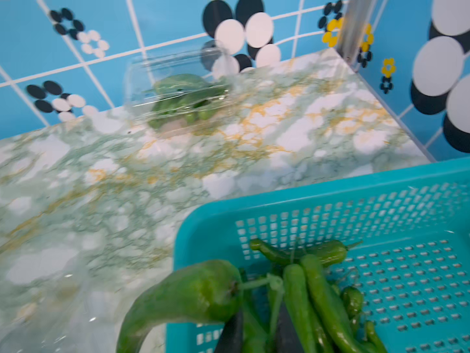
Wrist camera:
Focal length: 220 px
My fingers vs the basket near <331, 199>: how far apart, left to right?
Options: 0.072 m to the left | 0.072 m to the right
0.072 m to the right
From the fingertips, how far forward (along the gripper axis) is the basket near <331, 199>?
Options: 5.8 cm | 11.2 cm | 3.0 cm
11.2 cm
